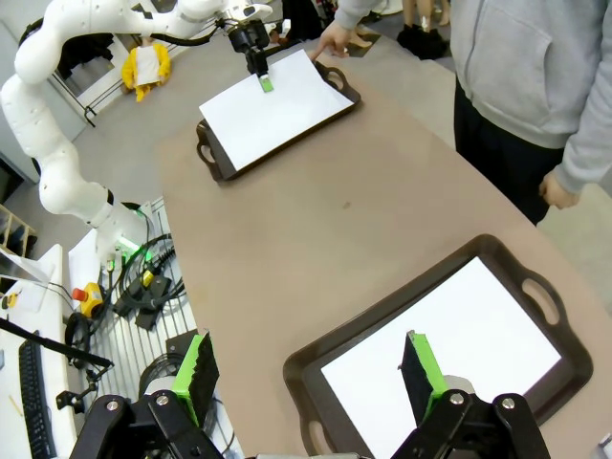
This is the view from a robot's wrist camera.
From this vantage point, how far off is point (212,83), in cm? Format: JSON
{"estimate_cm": 288.0}
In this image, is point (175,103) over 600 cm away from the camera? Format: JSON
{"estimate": false}
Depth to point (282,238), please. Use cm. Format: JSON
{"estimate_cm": 65.0}
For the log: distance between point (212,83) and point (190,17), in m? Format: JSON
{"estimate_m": 2.474}
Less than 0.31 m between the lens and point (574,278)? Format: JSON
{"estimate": false}
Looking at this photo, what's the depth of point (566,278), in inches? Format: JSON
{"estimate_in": 17.1}
